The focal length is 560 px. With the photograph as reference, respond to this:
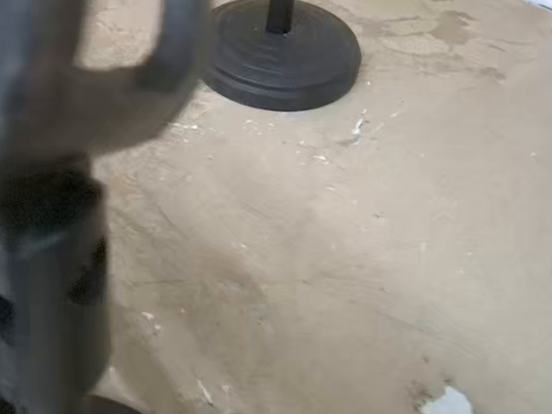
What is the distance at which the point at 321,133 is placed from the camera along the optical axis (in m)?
0.374

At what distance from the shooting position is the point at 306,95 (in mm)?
381

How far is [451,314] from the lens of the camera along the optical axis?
0.304 m

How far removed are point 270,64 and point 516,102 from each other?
0.510ft

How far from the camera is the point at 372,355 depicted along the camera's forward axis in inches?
11.02

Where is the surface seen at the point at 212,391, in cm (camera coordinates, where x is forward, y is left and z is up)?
(25.0, 2.9, -7.3)

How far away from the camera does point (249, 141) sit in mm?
358

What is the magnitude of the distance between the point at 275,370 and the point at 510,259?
0.137 meters

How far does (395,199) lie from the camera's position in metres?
0.347

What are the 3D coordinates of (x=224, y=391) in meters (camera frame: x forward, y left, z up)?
(0.251, 0.024, -0.073)

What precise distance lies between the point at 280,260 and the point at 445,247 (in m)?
0.084

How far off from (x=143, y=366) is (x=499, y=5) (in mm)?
406

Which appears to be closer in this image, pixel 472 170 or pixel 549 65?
pixel 472 170

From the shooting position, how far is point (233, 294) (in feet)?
0.930

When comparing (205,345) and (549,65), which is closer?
(205,345)

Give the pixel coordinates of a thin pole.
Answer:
(49, 402)

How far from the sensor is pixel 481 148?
0.390 meters
